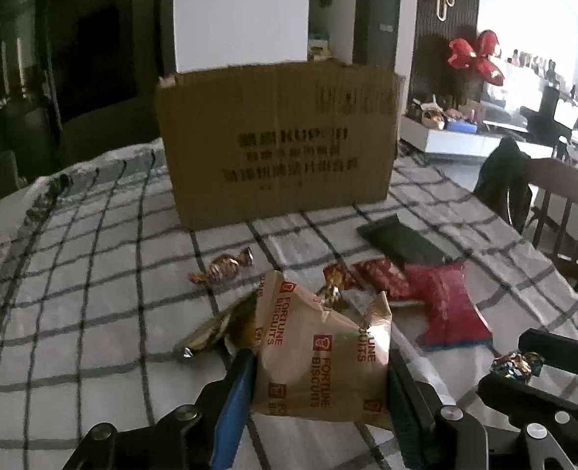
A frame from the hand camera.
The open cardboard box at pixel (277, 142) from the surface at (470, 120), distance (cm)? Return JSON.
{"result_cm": 252.8}
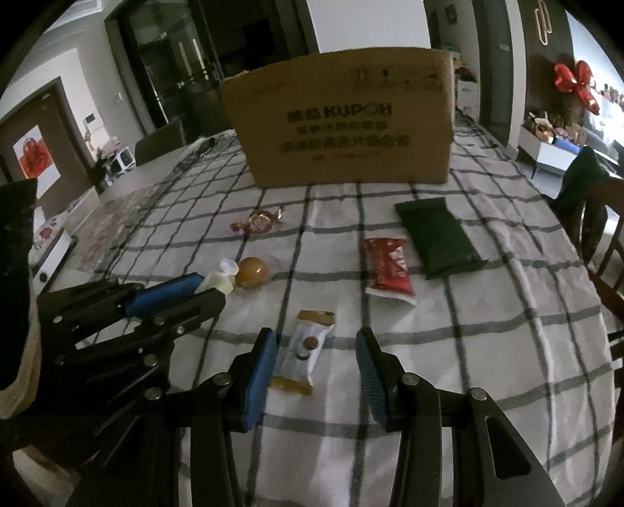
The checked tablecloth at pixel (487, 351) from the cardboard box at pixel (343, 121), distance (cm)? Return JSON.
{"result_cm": 22.3}
